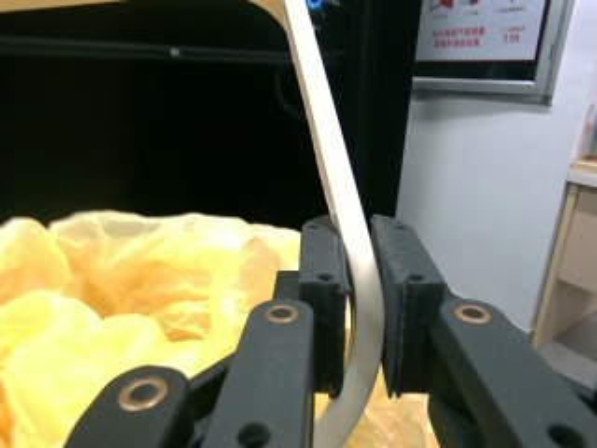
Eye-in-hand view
Estimate depth: the spot at pixel (318, 21).
Around 1.46m.
Find a white strip and give the pixel. Write 'not visible' for anything that's not in the picture.
(355, 271)
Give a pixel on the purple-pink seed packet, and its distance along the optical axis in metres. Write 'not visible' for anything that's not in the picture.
not visible
